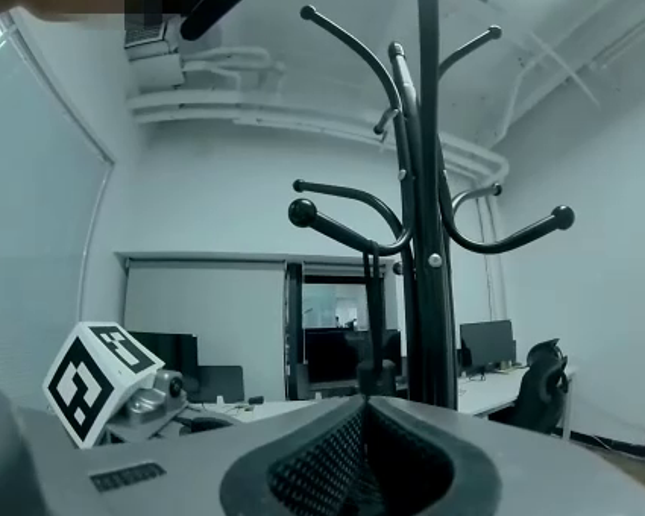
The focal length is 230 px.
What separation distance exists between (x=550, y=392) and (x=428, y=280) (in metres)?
1.039

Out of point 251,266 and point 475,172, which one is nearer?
point 251,266

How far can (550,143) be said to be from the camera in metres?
1.544

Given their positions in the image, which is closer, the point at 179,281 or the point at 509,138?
the point at 179,281

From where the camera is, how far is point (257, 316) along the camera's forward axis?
1796 millimetres

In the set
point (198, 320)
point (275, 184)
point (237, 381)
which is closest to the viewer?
point (237, 381)

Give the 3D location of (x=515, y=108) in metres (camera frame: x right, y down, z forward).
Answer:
(2.101, -1.807, 1.814)

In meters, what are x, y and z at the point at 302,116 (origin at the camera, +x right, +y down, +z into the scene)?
(-0.198, -1.195, 1.809)

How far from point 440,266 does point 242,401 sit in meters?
1.730

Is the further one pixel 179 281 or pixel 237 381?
pixel 179 281

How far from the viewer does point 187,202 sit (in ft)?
5.964

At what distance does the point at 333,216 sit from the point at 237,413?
1604mm

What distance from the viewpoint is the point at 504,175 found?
2011mm

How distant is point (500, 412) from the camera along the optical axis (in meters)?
1.056

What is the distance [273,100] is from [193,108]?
27.32 inches

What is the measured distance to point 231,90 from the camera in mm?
1652

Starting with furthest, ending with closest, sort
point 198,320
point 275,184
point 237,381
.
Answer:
point 275,184 → point 198,320 → point 237,381

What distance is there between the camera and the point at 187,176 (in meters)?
1.872

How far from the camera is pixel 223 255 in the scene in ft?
5.860

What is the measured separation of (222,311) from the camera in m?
1.758

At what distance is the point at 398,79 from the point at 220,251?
1737 millimetres

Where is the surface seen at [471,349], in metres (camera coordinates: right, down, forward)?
(1.224, 0.766, 1.553)

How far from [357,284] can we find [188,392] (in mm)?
1597
